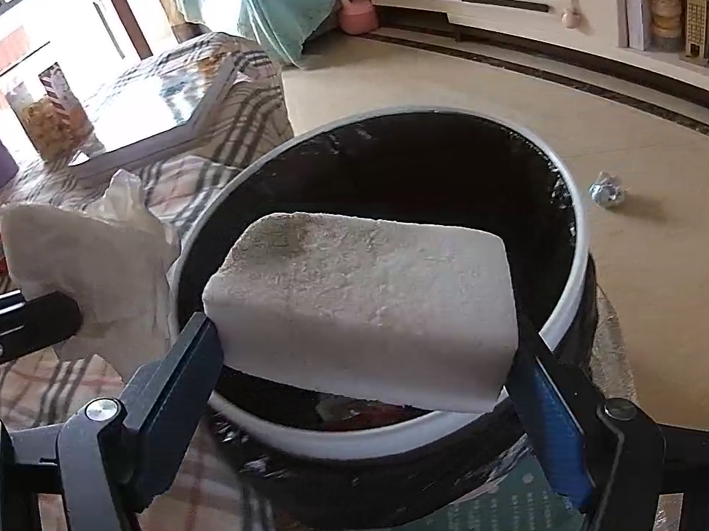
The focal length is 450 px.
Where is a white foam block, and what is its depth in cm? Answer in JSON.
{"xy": [381, 310], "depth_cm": 10.4}
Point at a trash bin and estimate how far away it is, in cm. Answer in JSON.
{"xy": [418, 165], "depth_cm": 27.6}
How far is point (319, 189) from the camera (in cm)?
28.7
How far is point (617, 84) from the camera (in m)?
1.079
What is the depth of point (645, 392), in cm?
50.9
